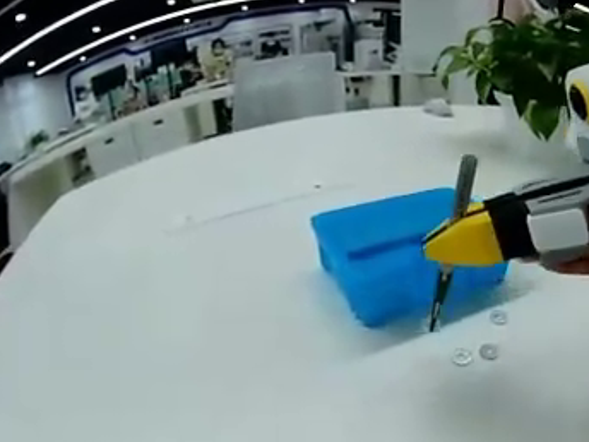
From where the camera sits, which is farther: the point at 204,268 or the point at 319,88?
the point at 319,88

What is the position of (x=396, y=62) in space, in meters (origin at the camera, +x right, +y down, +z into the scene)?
(0.677, -1.222, 2.473)

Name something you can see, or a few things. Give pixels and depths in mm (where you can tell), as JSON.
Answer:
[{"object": "container", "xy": [368, 252], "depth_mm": 374}, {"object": "tweezers", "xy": [439, 295]}]

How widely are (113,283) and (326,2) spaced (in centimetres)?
449.8

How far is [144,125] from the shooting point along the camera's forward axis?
2.174 meters

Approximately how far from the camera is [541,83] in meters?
0.481

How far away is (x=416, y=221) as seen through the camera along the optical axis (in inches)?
15.23

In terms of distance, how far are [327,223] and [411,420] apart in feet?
0.681

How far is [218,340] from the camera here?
0.989ft

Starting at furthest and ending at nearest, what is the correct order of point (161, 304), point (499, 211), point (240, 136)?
point (240, 136) > point (161, 304) > point (499, 211)

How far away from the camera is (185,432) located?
0.223 metres

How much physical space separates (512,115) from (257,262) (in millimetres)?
576

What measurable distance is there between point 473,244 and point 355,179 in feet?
1.280

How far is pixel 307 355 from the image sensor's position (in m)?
0.268

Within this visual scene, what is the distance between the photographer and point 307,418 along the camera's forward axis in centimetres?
21.7

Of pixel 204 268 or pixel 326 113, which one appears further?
pixel 326 113

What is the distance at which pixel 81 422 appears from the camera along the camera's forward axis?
0.243m

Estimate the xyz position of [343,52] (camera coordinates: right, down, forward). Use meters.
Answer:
(0.445, -1.978, 3.869)
